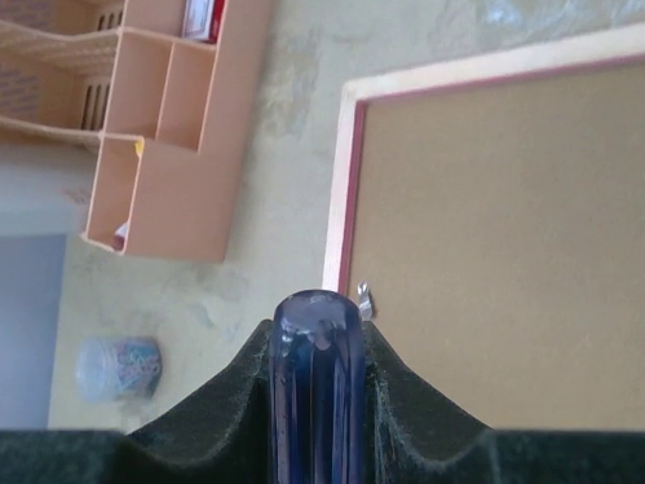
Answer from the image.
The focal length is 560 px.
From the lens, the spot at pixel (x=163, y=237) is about 16.4 in away.
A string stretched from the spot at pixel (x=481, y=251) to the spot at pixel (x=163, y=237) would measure 9.2 in.
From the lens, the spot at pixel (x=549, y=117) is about 11.1 in away.
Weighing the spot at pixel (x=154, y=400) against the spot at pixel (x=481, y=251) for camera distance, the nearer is the spot at pixel (x=481, y=251).
